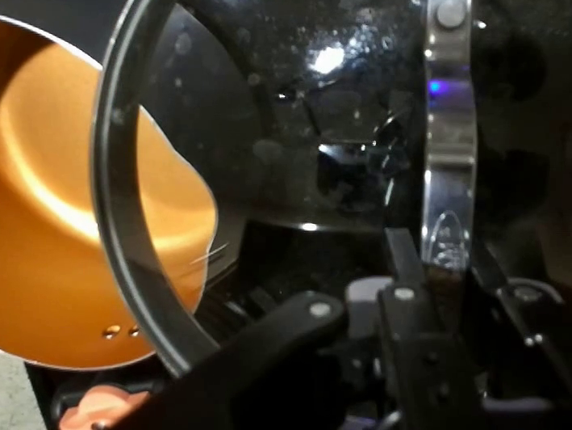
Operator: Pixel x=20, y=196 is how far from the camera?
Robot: 48.5cm
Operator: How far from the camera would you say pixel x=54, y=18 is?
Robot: 29.2cm
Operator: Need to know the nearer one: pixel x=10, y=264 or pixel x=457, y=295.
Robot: pixel x=457, y=295
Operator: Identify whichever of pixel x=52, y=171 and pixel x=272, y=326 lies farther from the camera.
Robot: pixel x=52, y=171
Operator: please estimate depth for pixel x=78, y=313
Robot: 44.6cm
